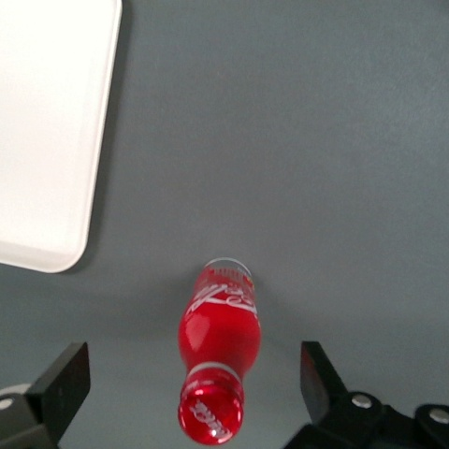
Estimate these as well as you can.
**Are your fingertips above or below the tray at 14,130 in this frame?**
The fingertips appear below the tray at 14,130 in the frame.

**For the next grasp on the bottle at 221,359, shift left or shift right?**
Right for the bottle at 221,359.

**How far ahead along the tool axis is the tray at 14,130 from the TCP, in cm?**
Around 18.0 cm to go.

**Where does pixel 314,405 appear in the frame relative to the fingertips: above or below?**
Pixel 314,405 appears below the fingertips in the frame.

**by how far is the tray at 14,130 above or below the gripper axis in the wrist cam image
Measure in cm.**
Go 11.6 cm up.

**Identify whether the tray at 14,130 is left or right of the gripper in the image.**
Left, I think.

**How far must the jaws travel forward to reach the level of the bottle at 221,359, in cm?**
Estimated 2.2 cm.

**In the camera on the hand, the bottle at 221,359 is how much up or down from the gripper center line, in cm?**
That's 1.7 cm down, gripper frame.

